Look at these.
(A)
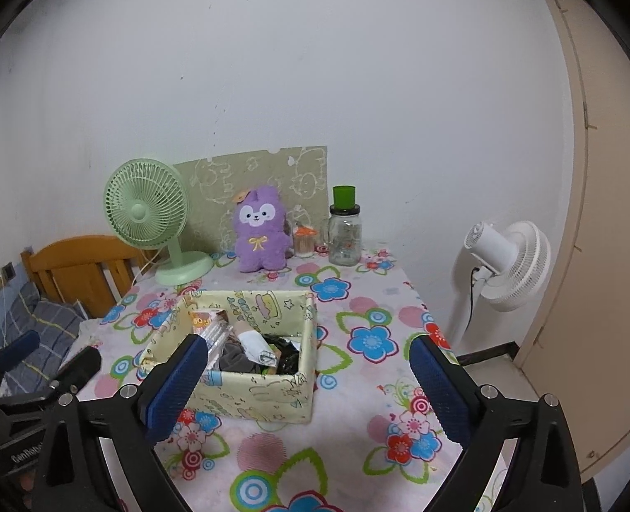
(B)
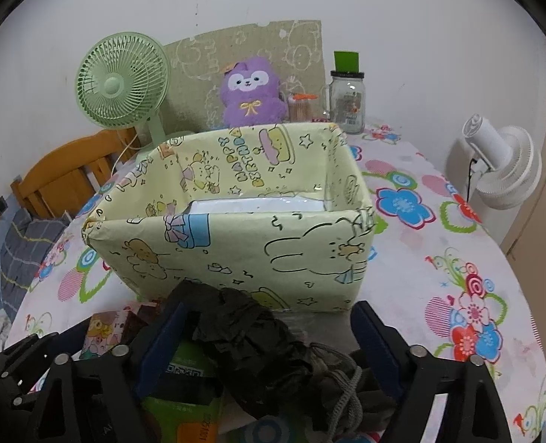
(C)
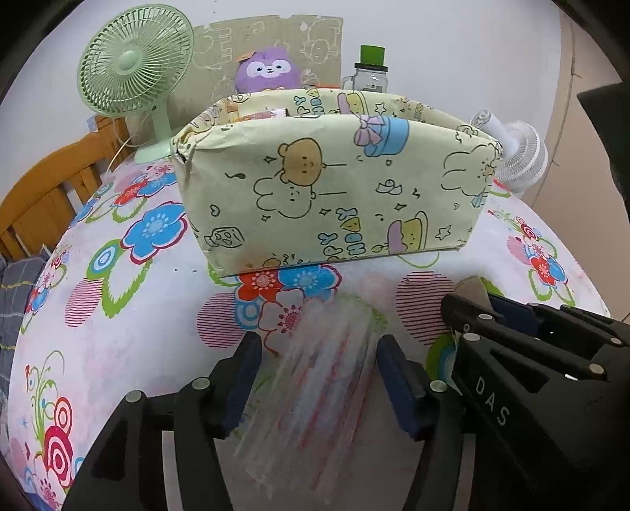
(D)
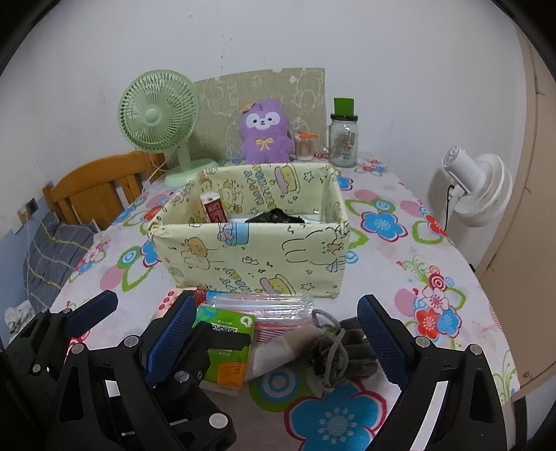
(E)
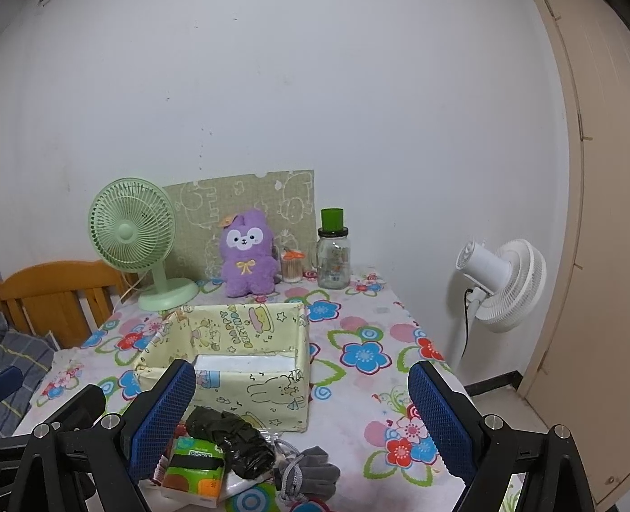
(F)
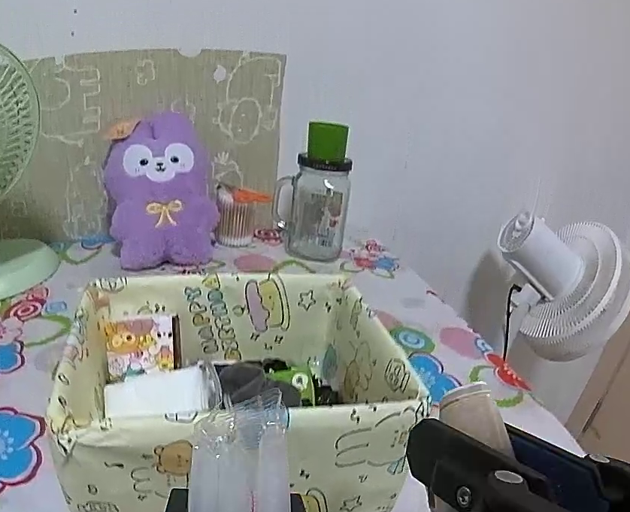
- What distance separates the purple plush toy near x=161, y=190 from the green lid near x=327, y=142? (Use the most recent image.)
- 8.6 inches.
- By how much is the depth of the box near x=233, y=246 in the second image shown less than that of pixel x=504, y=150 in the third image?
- 15.1 inches.
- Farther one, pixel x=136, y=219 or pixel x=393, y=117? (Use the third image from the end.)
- Pixel x=393, y=117.
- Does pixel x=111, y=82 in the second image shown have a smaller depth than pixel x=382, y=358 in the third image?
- No.
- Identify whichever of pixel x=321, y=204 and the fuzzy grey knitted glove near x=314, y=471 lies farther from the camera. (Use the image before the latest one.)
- Pixel x=321, y=204.
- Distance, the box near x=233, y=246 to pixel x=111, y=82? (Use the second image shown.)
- 16.9 inches.
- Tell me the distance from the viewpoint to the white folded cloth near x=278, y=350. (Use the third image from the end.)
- 6.6 inches.
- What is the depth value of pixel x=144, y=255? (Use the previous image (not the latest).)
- 20.5 inches.
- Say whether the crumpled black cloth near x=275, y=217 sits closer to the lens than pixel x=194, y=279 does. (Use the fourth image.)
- No.
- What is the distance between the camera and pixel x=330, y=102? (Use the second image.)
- 17.2 inches.
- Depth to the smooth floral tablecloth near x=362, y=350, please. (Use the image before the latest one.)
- 16.9 inches.
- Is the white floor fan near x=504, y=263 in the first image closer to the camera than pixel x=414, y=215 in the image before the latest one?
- Yes.
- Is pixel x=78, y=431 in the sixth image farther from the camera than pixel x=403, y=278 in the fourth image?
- No.
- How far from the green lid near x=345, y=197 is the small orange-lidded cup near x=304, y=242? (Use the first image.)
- 6.5 inches.
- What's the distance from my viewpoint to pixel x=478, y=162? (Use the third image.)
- 4.4 inches.
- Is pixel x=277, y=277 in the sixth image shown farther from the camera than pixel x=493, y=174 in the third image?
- Yes.
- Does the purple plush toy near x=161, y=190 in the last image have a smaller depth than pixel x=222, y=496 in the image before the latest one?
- No.
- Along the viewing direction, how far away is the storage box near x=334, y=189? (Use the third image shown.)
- 4.6 inches.
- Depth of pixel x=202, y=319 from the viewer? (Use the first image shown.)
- 13.3 inches.
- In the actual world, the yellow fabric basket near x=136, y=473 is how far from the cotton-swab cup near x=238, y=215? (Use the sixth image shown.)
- 18.8 inches.
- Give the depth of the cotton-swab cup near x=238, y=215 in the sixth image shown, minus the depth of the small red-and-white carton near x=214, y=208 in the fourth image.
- 15.3 inches.
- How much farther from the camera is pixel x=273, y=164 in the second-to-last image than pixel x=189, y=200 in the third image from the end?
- 17.3 inches.
